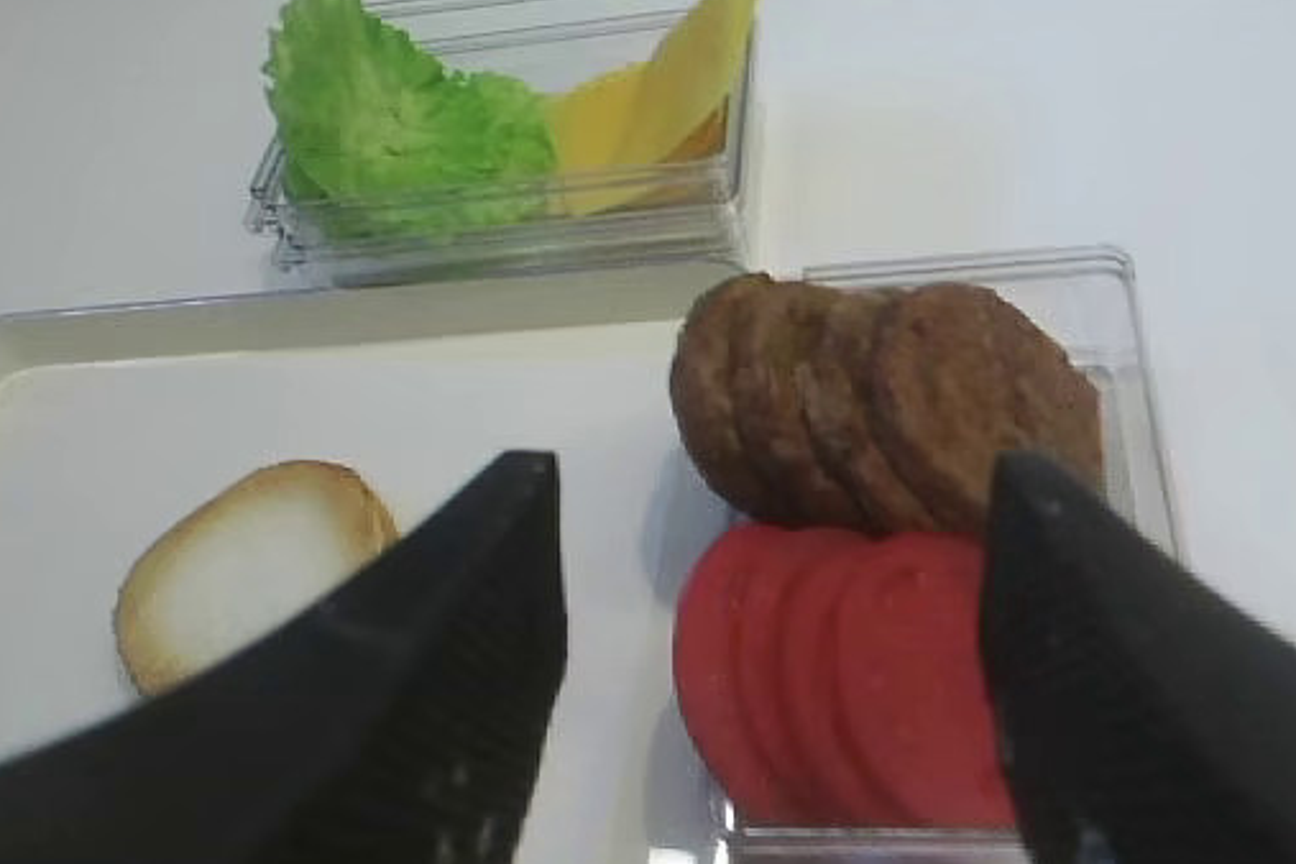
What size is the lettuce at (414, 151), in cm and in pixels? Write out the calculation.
True size ≈ 11.7 cm
Endpoints: (264, 66), (528, 216)
Size in pixels = √((528 − 264)² + (216 − 66)²) = 304 px
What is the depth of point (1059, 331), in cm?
45.5
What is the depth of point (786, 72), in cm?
60.6
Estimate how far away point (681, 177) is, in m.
0.486
